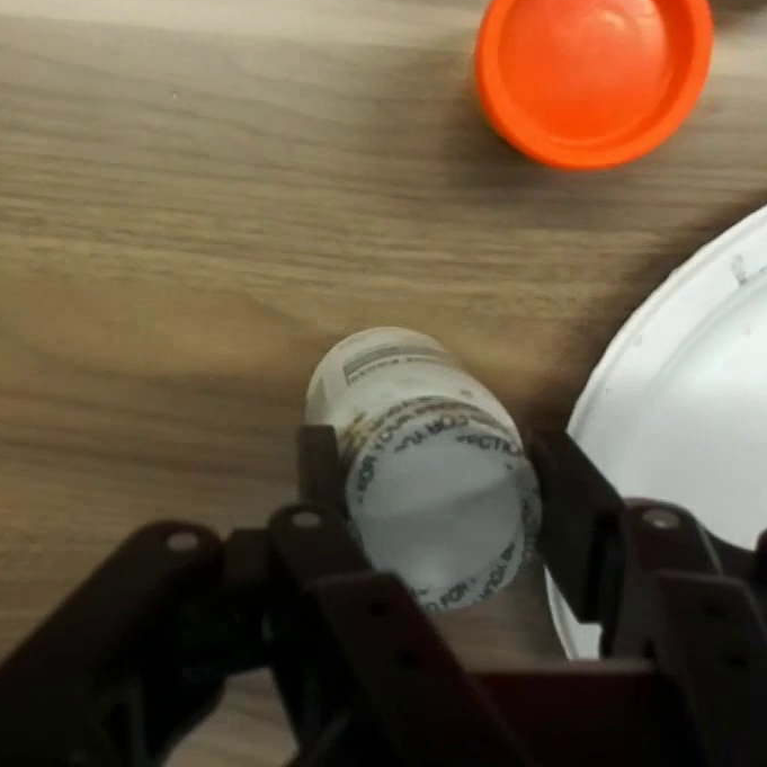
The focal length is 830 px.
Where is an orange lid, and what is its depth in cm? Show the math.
Location: (594, 38)
Endpoints: (475, 62), (708, 62)
Size in the image = 708 - 475 = 233 px
Physical size ~ 5.1 cm
Depth = focal length * physical size / size in the image = 830 * 5.1 / 233 = 18.2 cm
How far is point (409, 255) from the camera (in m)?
0.250
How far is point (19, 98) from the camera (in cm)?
24.5
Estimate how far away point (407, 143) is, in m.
0.242
